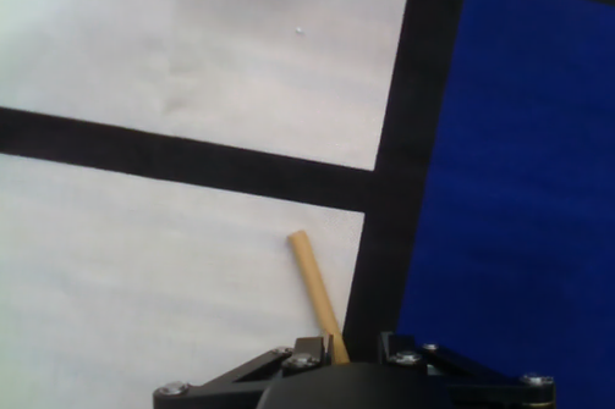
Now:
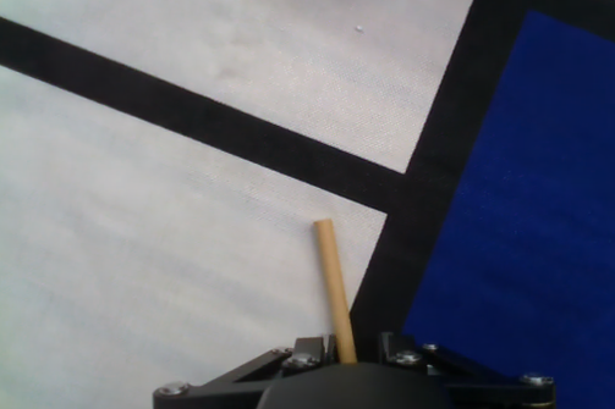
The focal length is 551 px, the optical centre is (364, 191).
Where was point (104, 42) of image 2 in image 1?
[41, 98]
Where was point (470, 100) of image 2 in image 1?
[425, 84]
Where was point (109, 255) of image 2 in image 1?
[103, 306]
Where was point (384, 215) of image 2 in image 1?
[362, 215]
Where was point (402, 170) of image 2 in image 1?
[371, 167]
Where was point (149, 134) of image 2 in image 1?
[112, 183]
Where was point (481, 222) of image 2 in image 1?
[456, 203]
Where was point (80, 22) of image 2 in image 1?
[11, 83]
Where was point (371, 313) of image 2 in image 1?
[363, 311]
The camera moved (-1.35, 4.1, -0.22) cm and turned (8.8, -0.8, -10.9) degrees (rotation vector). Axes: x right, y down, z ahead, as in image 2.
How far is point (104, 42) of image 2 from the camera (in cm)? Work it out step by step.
Same point in image 1: (41, 98)
Lens distortion: small
With the camera's turn undone = (41, 98) rotated by (-8.8, 0.8, 10.9) degrees = (73, 127)
Parallax in y = 127 - 42 = 85 px
Pixels from centre = 127 - 191 = -64 px
Depth = (focal length * move down - pixels from centre * move ahead) / parallax = (551 * 4.1 - (-64) * (-0.22)) / 85 = (2259.1 - 14.08) / 85 = 2245.02 / 85 = 26.4 cm
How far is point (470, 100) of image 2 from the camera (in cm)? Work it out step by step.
Same point in image 1: (425, 84)
Lens distortion: small
With the camera's turn undone = (425, 84) rotated by (-8.8, 0.8, 10.9) degrees = (443, 183)
Parallax in y = 183 - 100 = 83 px
Pixels from centre = 183 - 191 = -8 px
Depth = (focal length * move down - pixels from centre * move ahead) / parallax = (551 * 4.1 - (-8) * (-0.22)) / 83 = (2259.1 - 1.76) / 83 = 2257.34 / 83 = 27.2 cm
